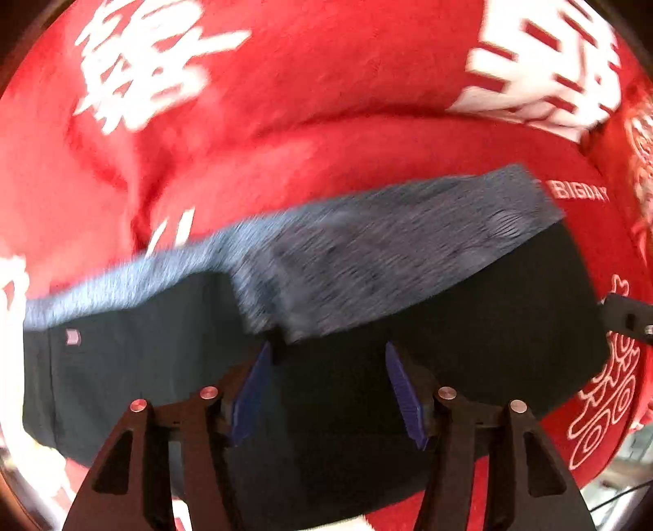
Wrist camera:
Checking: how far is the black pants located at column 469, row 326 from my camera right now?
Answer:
119 mm
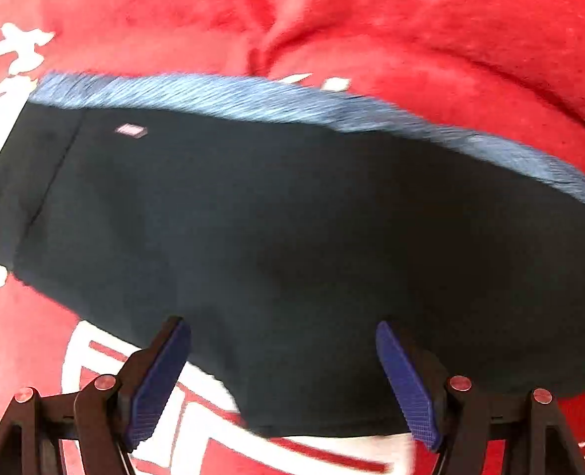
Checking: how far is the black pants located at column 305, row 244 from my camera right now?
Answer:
176 mm
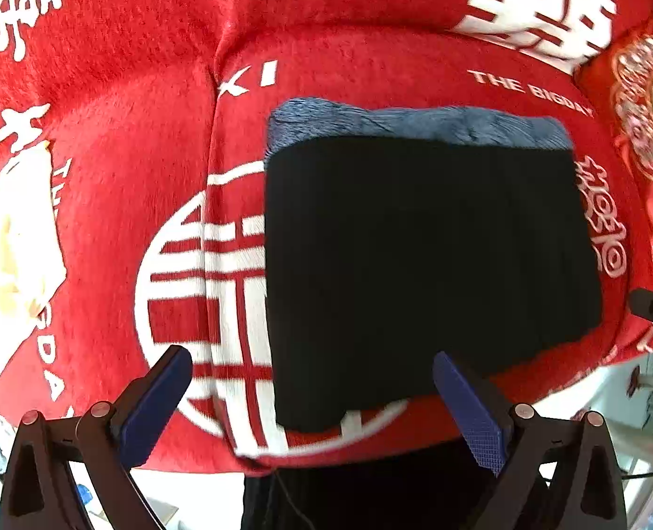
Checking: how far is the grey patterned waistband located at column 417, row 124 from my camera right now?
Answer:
174 mm
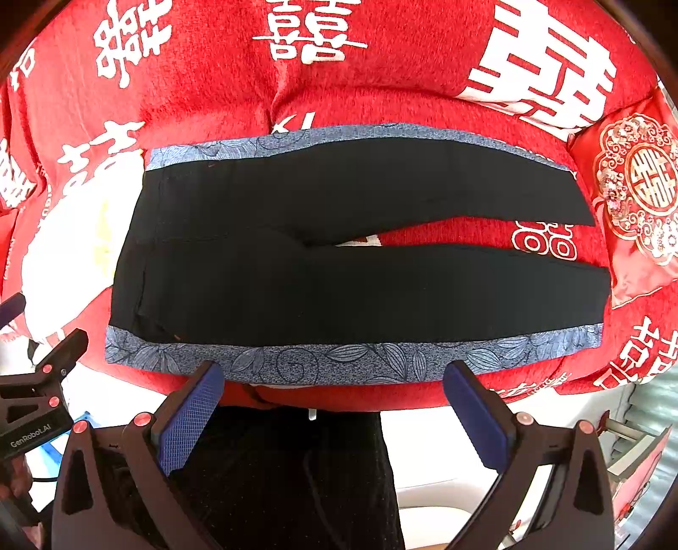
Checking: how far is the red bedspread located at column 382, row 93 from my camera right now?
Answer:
345 mm
